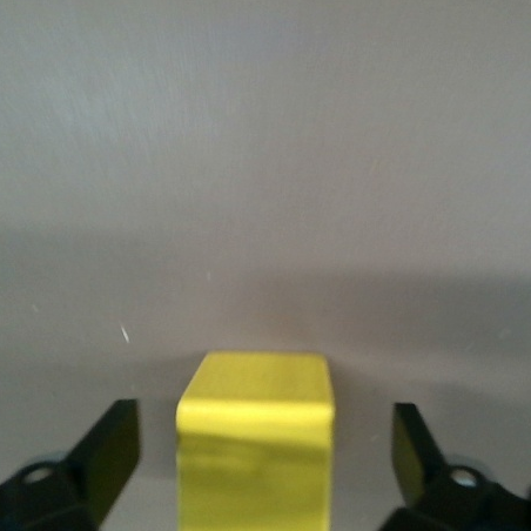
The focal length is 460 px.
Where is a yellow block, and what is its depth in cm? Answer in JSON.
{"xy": [254, 410], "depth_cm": 13.9}
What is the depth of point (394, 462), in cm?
14.6
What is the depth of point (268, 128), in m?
0.181
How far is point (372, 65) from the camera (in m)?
0.177
